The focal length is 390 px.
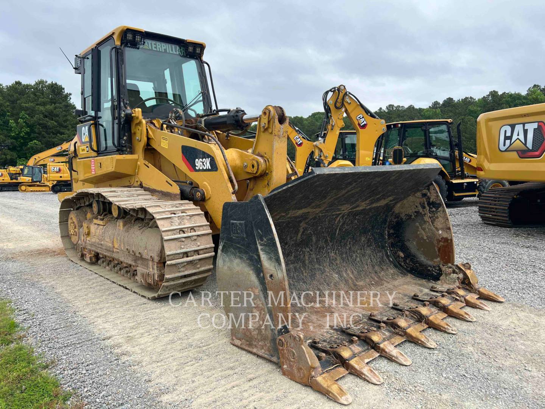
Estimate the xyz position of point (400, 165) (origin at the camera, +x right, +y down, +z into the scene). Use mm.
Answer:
(1118, -337, 3422)

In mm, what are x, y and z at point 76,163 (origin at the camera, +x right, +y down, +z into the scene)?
(-3040, -643, 6105)

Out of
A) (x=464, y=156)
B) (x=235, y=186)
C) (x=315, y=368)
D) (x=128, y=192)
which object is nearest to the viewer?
(x=315, y=368)

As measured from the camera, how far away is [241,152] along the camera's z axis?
403cm

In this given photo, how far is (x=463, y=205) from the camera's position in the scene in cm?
1156

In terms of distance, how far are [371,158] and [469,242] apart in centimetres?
338

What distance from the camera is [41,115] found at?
136ft

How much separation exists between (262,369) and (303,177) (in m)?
1.29

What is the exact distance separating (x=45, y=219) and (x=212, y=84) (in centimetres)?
779

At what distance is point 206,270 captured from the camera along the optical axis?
12.3 ft

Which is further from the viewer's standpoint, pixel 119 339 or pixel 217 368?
pixel 119 339

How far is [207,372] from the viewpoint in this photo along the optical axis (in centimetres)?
252

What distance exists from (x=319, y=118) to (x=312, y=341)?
1211 inches

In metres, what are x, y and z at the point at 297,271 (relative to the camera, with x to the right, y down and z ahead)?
(0.22, 0.59, 3.45)

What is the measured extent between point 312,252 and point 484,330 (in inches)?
58.7

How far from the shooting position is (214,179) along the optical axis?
3939 mm

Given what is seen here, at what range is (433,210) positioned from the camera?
3883mm

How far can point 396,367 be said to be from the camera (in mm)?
2531

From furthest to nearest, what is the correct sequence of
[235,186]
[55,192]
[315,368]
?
[55,192] → [235,186] → [315,368]

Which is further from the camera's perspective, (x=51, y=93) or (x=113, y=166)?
(x=51, y=93)

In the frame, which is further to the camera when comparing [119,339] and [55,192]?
[55,192]

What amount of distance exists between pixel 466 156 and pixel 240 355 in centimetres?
1218

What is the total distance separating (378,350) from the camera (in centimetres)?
264
